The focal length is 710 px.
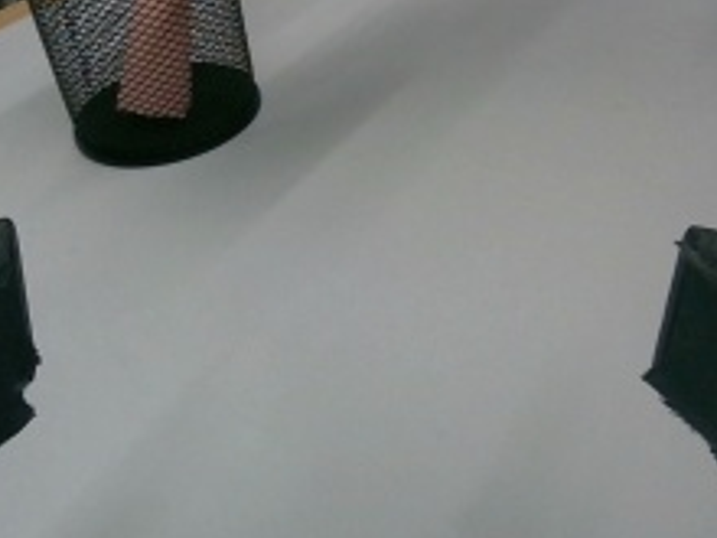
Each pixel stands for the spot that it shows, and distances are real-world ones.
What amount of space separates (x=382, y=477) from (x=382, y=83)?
0.20 m

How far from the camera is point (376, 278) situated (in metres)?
0.22

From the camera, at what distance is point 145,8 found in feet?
0.81

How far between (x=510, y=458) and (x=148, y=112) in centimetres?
18.6

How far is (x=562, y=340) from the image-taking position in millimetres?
191

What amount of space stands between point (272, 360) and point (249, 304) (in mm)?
25

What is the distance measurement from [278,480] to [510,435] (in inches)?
2.18

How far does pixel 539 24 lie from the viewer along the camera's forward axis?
34.1 cm

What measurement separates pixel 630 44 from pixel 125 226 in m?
0.23

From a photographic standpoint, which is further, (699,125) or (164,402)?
(699,125)

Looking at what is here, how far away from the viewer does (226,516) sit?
15.7 centimetres

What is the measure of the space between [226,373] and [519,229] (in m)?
0.10

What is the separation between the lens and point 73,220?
25.3cm

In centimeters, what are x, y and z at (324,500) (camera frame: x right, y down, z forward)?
(-0.8, 5.2, 15.9)

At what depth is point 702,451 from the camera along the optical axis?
0.533 feet

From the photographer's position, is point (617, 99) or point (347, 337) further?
point (617, 99)

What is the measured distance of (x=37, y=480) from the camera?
0.547 feet

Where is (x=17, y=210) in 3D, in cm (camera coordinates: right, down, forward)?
(-13.2, -2.3, 26.3)

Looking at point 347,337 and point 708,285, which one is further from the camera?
point 347,337

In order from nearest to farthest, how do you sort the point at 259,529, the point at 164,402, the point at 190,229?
the point at 259,529
the point at 164,402
the point at 190,229

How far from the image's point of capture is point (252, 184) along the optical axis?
0.856 feet

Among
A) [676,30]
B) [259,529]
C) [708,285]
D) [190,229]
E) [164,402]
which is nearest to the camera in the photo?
[708,285]

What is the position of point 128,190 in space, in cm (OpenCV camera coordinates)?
(-8.9, -3.0, 26.5)
